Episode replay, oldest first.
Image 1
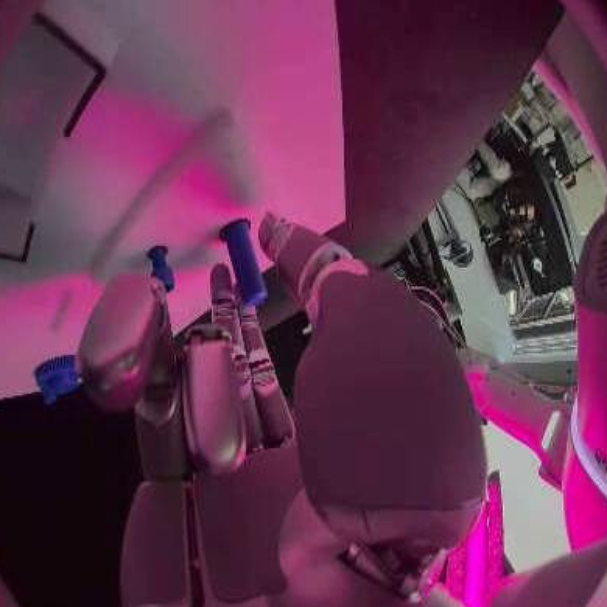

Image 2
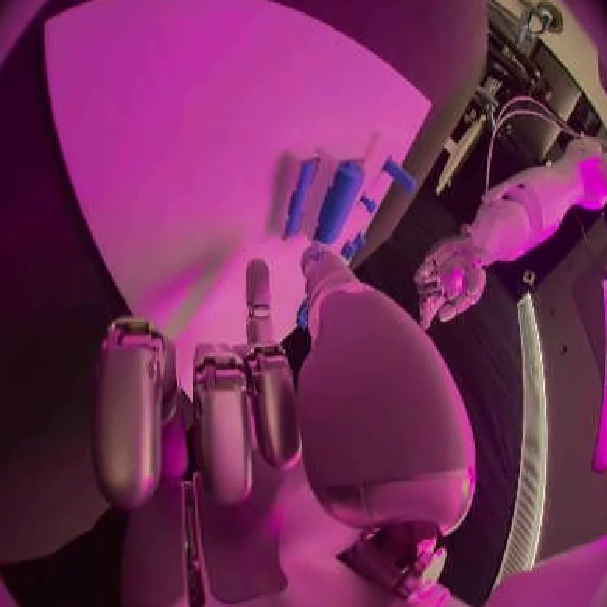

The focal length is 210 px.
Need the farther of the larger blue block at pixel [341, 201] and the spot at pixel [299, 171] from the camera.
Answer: The larger blue block at pixel [341, 201].
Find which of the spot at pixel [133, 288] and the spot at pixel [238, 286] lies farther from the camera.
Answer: The spot at pixel [238, 286].
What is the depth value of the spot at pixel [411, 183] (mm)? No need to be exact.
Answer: About 215 mm.
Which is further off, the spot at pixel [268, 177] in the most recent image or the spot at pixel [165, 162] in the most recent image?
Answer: The spot at pixel [268, 177] in the most recent image.
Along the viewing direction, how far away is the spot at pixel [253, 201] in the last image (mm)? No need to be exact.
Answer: About 127 mm.
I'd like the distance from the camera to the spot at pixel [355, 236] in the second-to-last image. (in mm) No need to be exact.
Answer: About 293 mm.
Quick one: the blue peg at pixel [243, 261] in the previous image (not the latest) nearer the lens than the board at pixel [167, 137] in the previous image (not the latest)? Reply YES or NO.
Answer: NO.
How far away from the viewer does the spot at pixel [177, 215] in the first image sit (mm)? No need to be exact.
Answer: About 94 mm.
